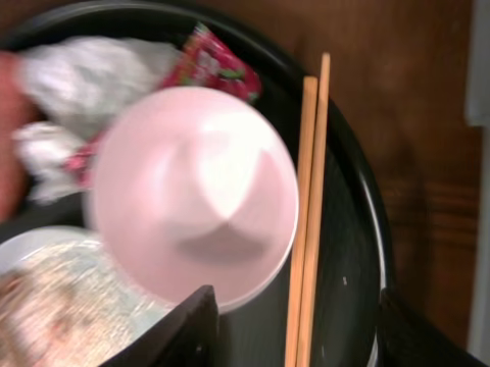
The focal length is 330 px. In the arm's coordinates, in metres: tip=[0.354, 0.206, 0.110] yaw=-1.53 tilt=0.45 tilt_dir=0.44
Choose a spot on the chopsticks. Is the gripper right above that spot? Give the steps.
Chopsticks: pixel (309, 204)
Where the gripper would land: (325, 234)
Gap right in the image ~ -0.007 m
Gap up in the image ~ 0.021 m
Image right, in the arm's axes = (cos(yaw), sin(yaw)) = (cos(-1.53), sin(-1.53)) = (0.041, -0.999)
Image up, in the arm's axes = (-sin(yaw), cos(yaw)) = (0.999, 0.041)
Move = gap right * image right + gap up * image up = -0.007 * (0.041, -0.999) + 0.021 * (0.999, 0.041) = (0.021, 0.008) m
Goal = tip + move = (0.354, 0.206) + (0.021, 0.008) = (0.375, 0.214) m
Distance to move = sqrt(0.021**2 + 0.008**2) = 0.022 m
Lined up (within 0.02 m)? 0.022 >= 0.02, so no
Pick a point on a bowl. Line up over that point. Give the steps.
Bowl: pixel (197, 194)
Where the gripper would land: (325, 234)
Gap right in the image ~ -0.086 m
Gap up in the image ~ 0.025 m
Image right, in the arm's axes = (cos(yaw), sin(yaw)) = (cos(-1.53), sin(-1.53)) = (0.041, -0.999)
Image up, in the arm's axes = (-sin(yaw), cos(yaw)) = (0.999, 0.041)
Move = gap right * image right + gap up * image up = -0.086 * (0.041, -0.999) + 0.025 * (0.999, 0.041) = (0.021, 0.087) m
Goal = tip + move = (0.354, 0.206) + (0.021, 0.087) = (0.375, 0.293) m
Distance to move = sqrt(0.021**2 + 0.087**2) = 0.089 m
Lined up before moving (within 0.02 m)? 0.089 >= 0.02, so no
